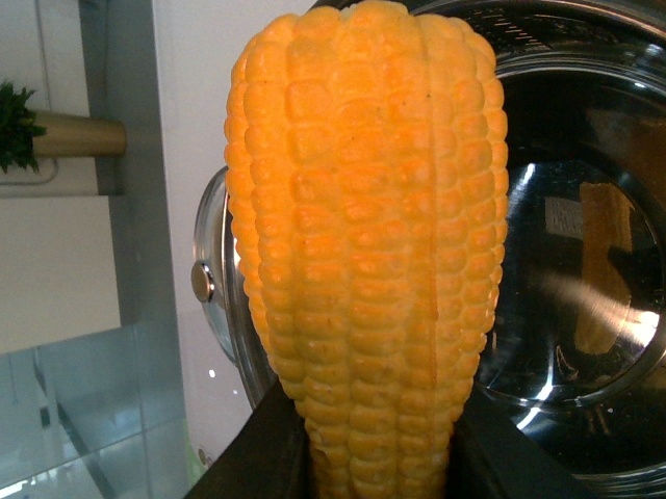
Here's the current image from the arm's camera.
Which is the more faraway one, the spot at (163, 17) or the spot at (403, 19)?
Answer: The spot at (163, 17).
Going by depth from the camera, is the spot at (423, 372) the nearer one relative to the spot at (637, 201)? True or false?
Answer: True.
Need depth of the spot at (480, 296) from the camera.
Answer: 67 mm.
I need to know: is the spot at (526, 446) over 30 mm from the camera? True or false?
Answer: True.
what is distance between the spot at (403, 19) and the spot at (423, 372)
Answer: 54 mm.
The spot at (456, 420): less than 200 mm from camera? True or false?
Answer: True.
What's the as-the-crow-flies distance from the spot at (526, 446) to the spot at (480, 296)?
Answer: 23 mm.
